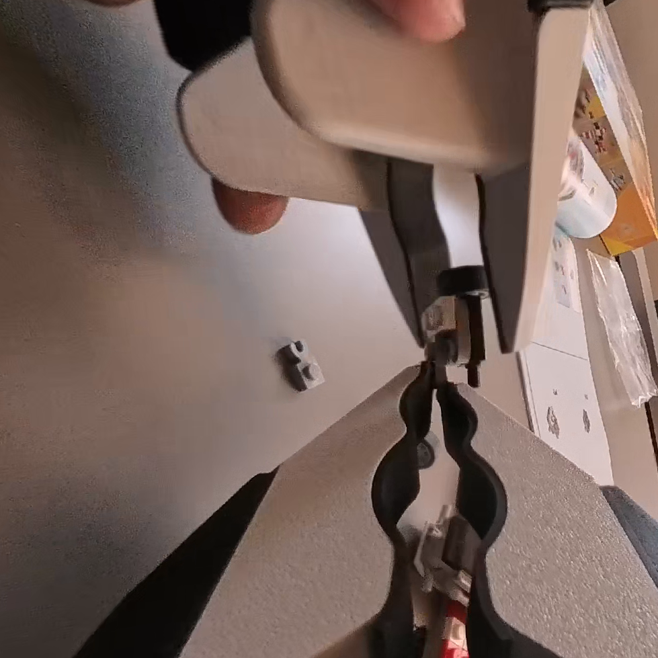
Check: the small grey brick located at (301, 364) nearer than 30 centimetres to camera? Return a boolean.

True

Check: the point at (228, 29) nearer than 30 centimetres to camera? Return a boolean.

True

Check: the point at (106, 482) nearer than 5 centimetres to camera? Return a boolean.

False

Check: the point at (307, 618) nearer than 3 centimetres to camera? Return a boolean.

False

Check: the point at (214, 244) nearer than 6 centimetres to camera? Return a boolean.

False

